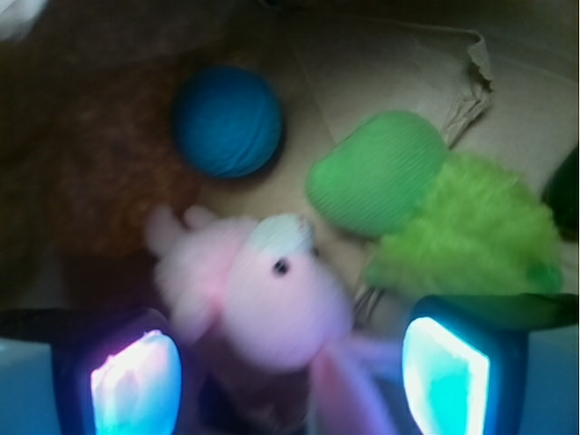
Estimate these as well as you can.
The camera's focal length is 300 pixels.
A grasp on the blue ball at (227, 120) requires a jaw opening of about 4 centimeters.
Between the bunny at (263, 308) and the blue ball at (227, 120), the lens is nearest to the bunny.
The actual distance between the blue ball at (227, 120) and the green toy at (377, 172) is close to 5 centimeters.
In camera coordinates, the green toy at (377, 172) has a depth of 7 centimeters.
